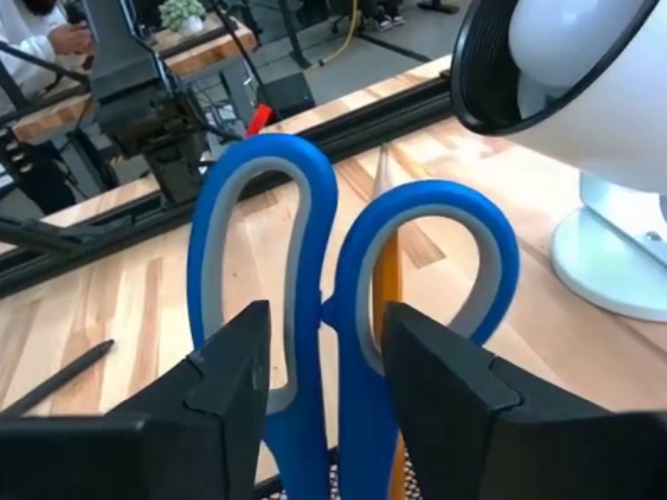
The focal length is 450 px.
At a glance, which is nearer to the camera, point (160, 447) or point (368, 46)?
point (160, 447)

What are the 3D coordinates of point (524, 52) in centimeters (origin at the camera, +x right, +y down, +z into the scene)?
(8.6, -9.0, 21.3)

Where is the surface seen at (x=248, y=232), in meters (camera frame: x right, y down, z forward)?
(-0.082, -0.017, 0.428)

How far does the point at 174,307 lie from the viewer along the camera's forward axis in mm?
366

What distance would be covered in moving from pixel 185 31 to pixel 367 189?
144.8cm

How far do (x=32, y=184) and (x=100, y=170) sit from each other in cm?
22.8

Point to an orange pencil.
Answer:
(386, 264)

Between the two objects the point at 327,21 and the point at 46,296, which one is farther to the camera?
the point at 327,21

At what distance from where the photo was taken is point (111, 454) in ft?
0.106

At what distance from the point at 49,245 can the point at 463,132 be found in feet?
1.446

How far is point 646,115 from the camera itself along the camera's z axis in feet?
0.558

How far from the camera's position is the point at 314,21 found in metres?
3.928

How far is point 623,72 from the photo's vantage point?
155 millimetres

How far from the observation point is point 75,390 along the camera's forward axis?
1.041 feet

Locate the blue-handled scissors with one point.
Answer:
(313, 264)

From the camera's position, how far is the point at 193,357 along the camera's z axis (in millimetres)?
73

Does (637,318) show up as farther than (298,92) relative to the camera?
No

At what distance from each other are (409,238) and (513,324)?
11.1 centimetres

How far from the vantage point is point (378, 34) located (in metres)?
3.915
